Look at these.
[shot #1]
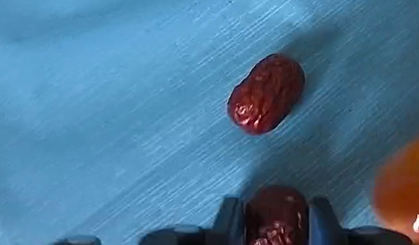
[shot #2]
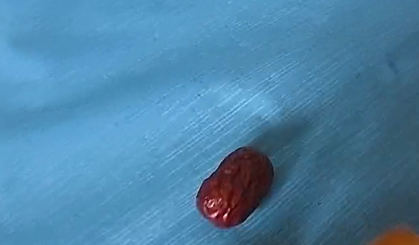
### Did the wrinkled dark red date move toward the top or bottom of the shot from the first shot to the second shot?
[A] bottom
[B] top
[A]

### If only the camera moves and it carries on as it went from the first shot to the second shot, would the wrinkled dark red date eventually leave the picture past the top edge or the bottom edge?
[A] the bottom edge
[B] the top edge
[A]

